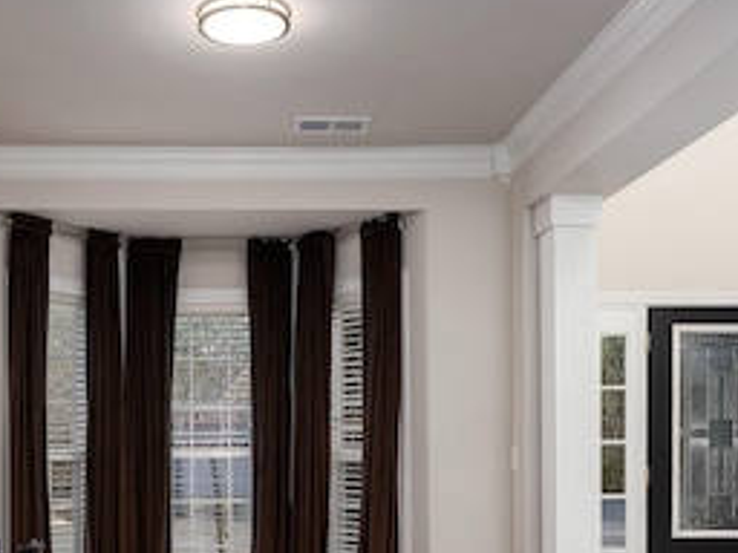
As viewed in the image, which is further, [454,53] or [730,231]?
[730,231]

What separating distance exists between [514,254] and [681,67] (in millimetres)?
2190

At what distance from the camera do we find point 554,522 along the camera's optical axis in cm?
549

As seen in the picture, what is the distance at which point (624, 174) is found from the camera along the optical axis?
17.4 ft

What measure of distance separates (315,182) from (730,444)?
10.4ft

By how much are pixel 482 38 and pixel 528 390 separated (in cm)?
197

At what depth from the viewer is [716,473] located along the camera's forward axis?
734cm

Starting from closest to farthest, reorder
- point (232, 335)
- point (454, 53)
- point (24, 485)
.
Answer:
point (454, 53), point (24, 485), point (232, 335)

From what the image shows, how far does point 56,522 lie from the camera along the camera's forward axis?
6.37 metres

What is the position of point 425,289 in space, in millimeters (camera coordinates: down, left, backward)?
(75, -284, -6177)

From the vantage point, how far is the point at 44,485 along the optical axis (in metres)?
5.90

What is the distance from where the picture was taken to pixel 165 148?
5940 millimetres

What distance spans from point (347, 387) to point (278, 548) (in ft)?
3.34

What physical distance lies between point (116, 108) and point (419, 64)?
4.53 feet

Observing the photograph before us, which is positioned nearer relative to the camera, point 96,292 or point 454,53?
point 454,53

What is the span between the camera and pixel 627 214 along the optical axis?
24.3 ft

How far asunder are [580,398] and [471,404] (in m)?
0.69

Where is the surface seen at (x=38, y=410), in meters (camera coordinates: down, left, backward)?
(0.71, 1.75, -5.99)

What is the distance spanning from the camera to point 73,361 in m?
6.55

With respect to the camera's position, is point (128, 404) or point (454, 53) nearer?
point (454, 53)

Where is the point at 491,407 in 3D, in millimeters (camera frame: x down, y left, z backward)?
(688, -627, -6108)

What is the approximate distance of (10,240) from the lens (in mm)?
6072

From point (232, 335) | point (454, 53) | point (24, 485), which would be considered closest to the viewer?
point (454, 53)
